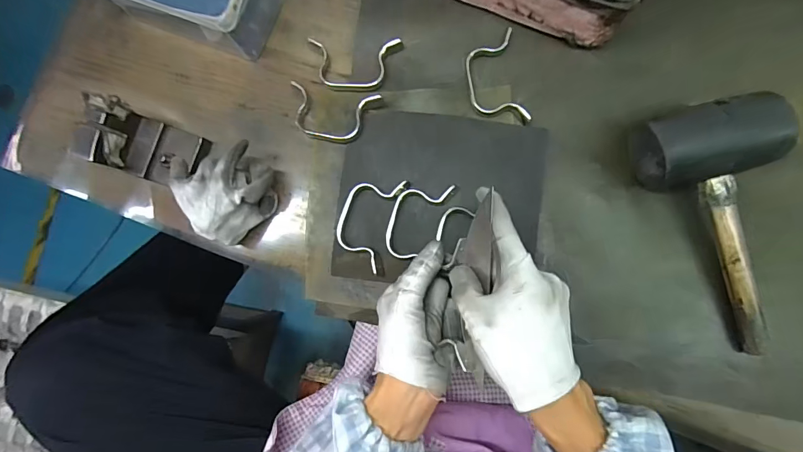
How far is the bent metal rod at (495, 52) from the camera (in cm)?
43.2
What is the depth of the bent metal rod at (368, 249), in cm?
41.5
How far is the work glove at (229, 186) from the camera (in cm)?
41.3
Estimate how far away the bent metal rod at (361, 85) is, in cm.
44.6
